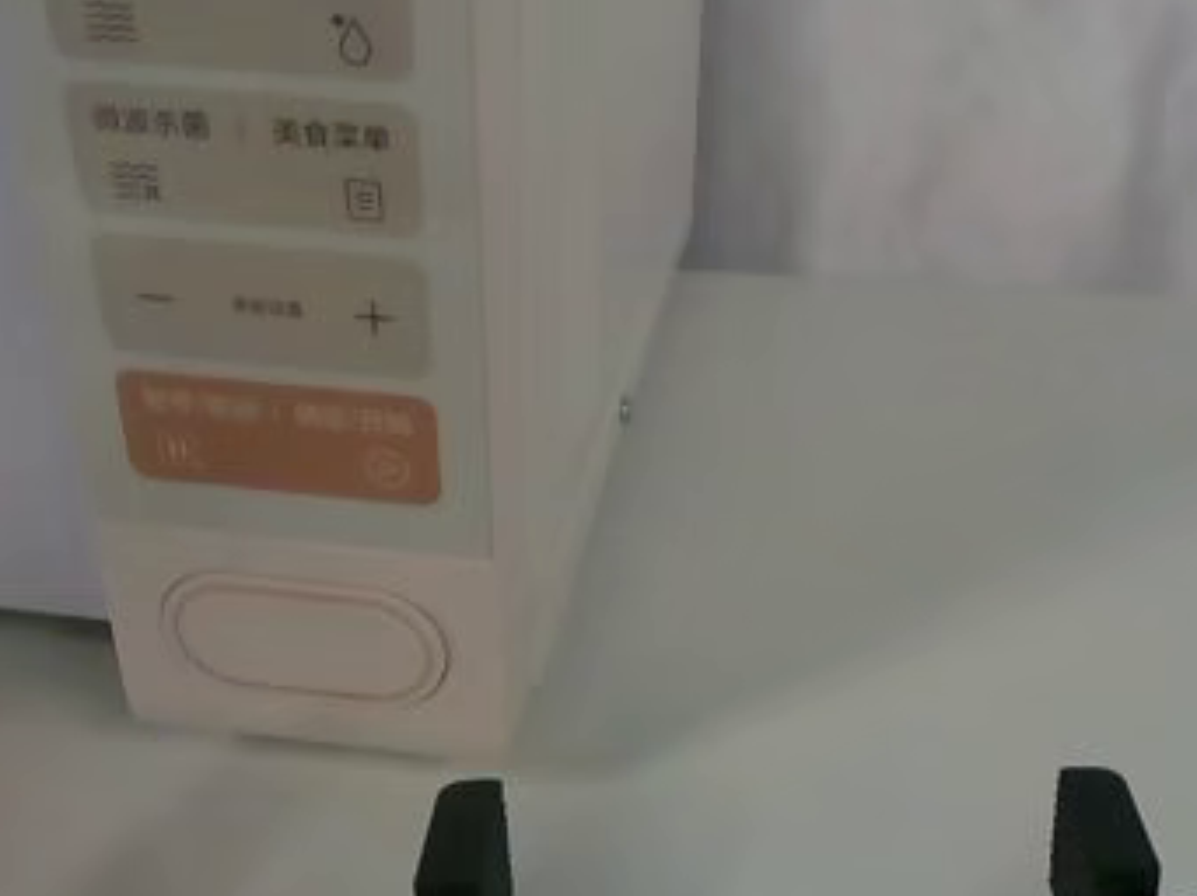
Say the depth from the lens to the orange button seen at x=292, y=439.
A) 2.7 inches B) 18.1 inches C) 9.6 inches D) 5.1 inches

C) 9.6 inches

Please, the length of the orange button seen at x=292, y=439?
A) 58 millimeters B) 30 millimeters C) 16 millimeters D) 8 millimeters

A) 58 millimeters

